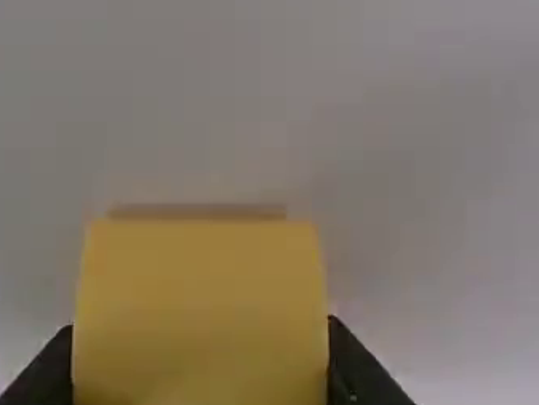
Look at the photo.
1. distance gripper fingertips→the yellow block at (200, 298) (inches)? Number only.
0.9
